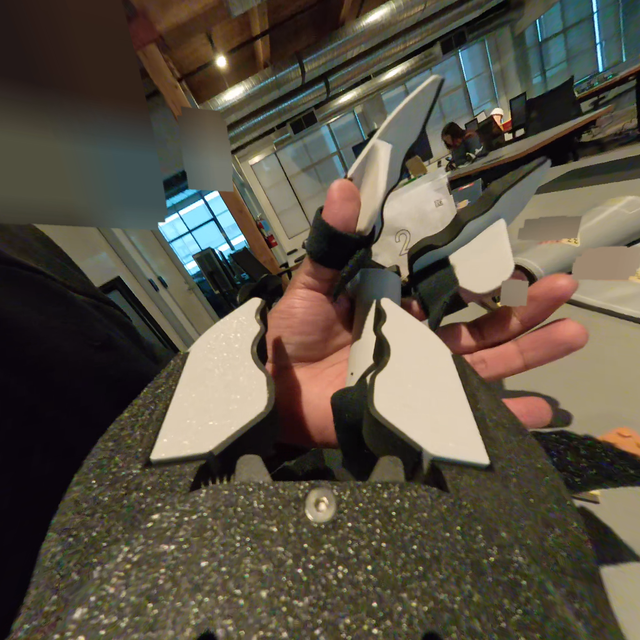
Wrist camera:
Depth of pixel [108, 636] from the viewer?
1. 62 mm 2. 36 mm
Answer: 2. 36 mm
Say whether pixel [188, 300] sits closer to the lens than pixel [123, 261] does.
1. No 2. Yes
Answer: 1. No
Report the depth value at pixel [480, 228].
1. 156 mm 2. 1153 mm 3. 592 mm 4. 304 mm
Answer: 1. 156 mm
Any idea how far pixel [480, 228] is from pixel [388, 25]?
1. 2884 mm 2. 5616 mm
Answer: 2. 5616 mm
Pixel [388, 25] is how far from the camera?
1. 3836 mm 2. 1626 mm 3. 1059 mm 4. 2498 mm
Answer: 1. 3836 mm
